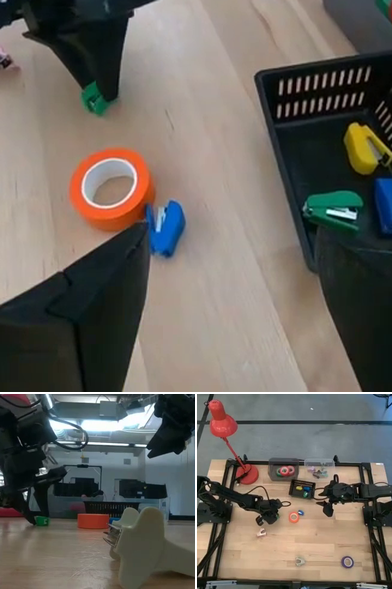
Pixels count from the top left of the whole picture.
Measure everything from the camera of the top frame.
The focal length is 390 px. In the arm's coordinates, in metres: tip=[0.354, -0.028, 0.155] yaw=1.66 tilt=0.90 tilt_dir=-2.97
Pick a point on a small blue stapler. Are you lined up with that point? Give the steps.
Small blue stapler: pixel (166, 227)
Going straight down, the gripper lands at: (245, 334)
Error right in the image ≈ -0.051 m
Error up in the image ≈ 0.070 m
Image right, in the arm's axes = (cos(yaw), sin(yaw)) = (cos(1.66), sin(1.66)) = (-0.089, 0.996)
Image up, in the arm's axes = (-sin(yaw), cos(yaw)) = (-0.996, -0.089)
Move = error right * image right + error up * image up = -0.051 * (-0.089, 0.996) + 0.070 * (-0.996, -0.089) = (-0.065, -0.057) m
New position = tip + move = (0.354, -0.028) + (-0.065, -0.057) = (0.289, -0.085) m
Distance to move = sqrt((-0.065)^2 + (-0.057)^2) = 0.086 m
Lined up (within 0.02 m)? 0.086 >= 0.02, so no
